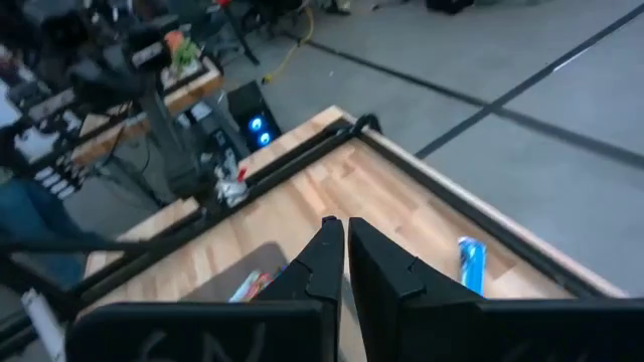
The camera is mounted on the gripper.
In the real scene, the surface at (x=75, y=45) and the surface at (x=57, y=185) are separated by 1.56 m, point to point.
Checking the surface at (x=592, y=251) against the surface at (x=75, y=45), the farther from the camera turns out to be the surface at (x=592, y=251).
The estimated distance from the surface at (x=342, y=137) to the surface at (x=169, y=269) is 0.48 m.
Between the surface at (x=57, y=185) and the surface at (x=342, y=137), the more distant from the lens is the surface at (x=57, y=185).
A string stretched from the surface at (x=592, y=251) to the surface at (x=509, y=93) would measure 1.17 m.
From where the picture was taken, the surface at (x=169, y=269) is about 0.69 m away.
The surface at (x=299, y=57) lies at roughly 3.81 m from the camera.
The range from the camera to the surface at (x=509, y=93) is 2.04 m.
